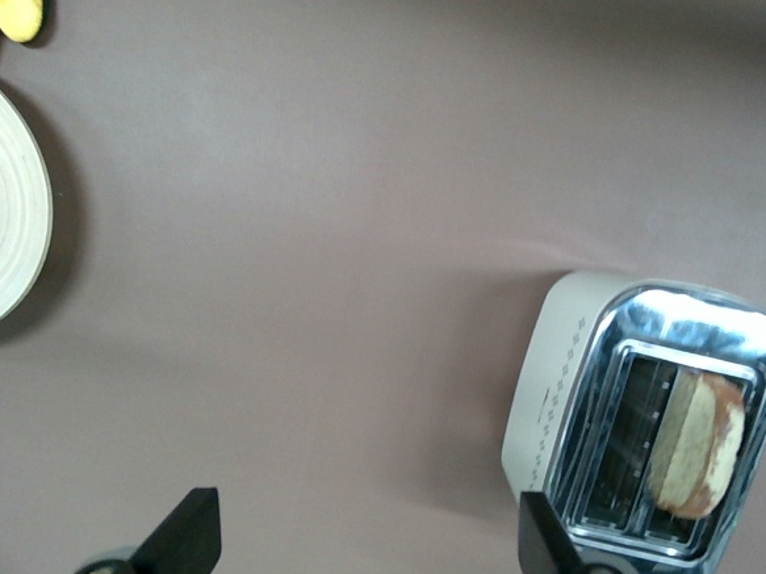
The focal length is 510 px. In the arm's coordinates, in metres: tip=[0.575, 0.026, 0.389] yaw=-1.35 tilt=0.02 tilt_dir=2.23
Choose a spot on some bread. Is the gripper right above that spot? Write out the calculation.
Bread: pixel (700, 440)
Spot straight below the gripper: (400, 328)
Gap right in the picture ≈ 0.217 m
Gap up in the picture ≈ -0.054 m
Picture right, in the arm's axes = (cos(yaw), sin(yaw)) = (cos(-1.35), sin(-1.35)) = (0.219, -0.976)
Picture up, in the arm's axes = (-sin(yaw), cos(yaw)) = (0.976, 0.219)
Move = gap right × picture right + gap up × picture up = 0.217 × (0.219, -0.976) + (-0.054) × (0.976, 0.219) = (-0.005, -0.224) m
New position = tip + move = (0.575, 0.026) + (-0.005, -0.224) = (0.570, -0.198) m
Length of the move = √((-0.005)² + (-0.224)²) = 0.224 m
Lined up (within 0.02 m)? 0.224 ≥ 0.02, so no
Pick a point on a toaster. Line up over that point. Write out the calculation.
Toaster: pixel (563, 396)
Spot straight below the gripper: (400, 328)
Gap right in the picture ≈ 0.131 m
Gap up in the picture ≈ -0.032 m
Picture right, in the arm's axes = (cos(yaw), sin(yaw)) = (cos(-1.35), sin(-1.35)) = (0.219, -0.976)
Picture up, in the arm's axes = (-sin(yaw), cos(yaw)) = (0.976, 0.219)
Move = gap right × picture right + gap up × picture up = 0.131 × (0.219, -0.976) + (-0.032) × (0.976, 0.219) = (-0.003, -0.135) m
New position = tip + move = (0.575, 0.026) + (-0.003, -0.135) = (0.572, -0.109) m
Length of the move = √((-0.003)² + (-0.135)²) = 0.135 m
Lined up to begin with (within 0.02 m)? 0.135 ≥ 0.02, so no
